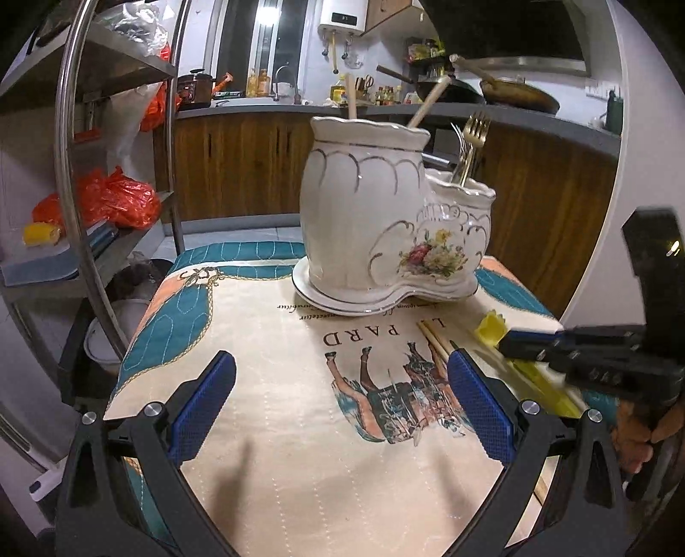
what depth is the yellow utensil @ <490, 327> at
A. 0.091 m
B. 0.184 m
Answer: B.
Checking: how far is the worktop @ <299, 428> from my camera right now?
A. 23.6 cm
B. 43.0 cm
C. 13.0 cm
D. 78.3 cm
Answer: C.
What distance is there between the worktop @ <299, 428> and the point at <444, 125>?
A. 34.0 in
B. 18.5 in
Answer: A.
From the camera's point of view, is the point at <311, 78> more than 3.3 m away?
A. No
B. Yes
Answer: A.
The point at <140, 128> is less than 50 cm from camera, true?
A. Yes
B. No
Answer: B.
